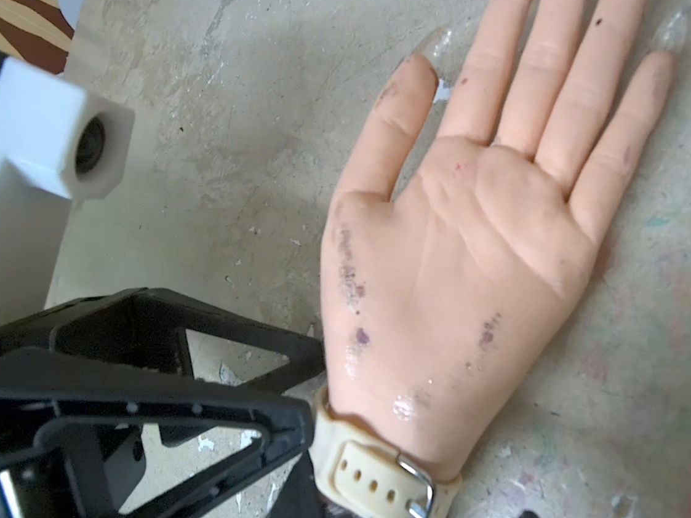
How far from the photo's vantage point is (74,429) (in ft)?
0.41

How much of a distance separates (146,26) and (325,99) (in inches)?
11.30

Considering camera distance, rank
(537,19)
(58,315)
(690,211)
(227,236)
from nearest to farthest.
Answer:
1. (690,211)
2. (537,19)
3. (58,315)
4. (227,236)

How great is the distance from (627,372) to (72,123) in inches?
7.01

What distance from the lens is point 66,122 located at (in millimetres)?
141

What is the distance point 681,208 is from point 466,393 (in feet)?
0.28

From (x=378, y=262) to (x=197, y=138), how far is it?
9.65 inches

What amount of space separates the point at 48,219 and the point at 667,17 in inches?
8.56

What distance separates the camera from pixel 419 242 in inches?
5.06

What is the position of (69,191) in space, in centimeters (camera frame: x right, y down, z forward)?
(-8.0, -1.8, 14.7)

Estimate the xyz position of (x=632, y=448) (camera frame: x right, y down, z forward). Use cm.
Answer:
(8.6, 5.3, 10.5)

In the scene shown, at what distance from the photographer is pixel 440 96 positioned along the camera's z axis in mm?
186

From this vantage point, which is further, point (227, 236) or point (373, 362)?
point (227, 236)

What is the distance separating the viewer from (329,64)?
9.69 inches

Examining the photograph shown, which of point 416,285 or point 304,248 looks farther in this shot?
point 304,248

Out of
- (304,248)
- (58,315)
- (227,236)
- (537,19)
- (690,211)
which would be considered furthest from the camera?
(227,236)

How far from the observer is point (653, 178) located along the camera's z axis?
11.8 centimetres

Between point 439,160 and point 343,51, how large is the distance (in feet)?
0.43

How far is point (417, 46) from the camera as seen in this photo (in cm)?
20.3

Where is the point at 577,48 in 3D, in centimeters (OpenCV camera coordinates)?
(7.7, -6.5, 13.1)

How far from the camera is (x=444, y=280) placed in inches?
4.84

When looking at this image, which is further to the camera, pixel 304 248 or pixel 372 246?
pixel 304 248

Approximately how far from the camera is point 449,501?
120 millimetres
